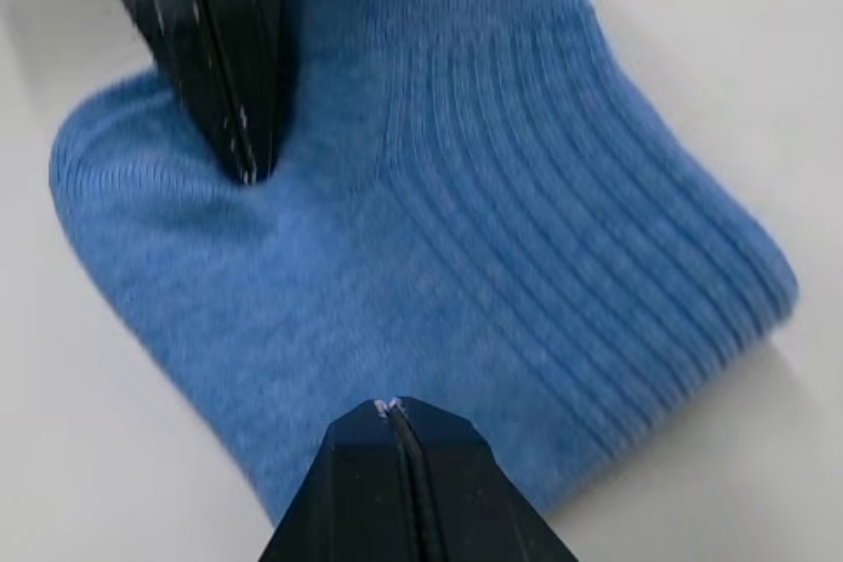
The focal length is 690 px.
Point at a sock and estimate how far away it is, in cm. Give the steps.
Position in the image: (483, 235)
Edges: (190, 398), (629, 81)
Size in the image = sqrt((629 - 190)^2 + (398 - 81)^2) = 541 px
Real size: about 9.1 cm
Distance from the camera = focal length * real size / size in the image = 690 * 9.1 / 541 = 11.6 cm
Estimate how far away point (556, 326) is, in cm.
10.2
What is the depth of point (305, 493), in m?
0.07
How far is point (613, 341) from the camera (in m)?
0.10
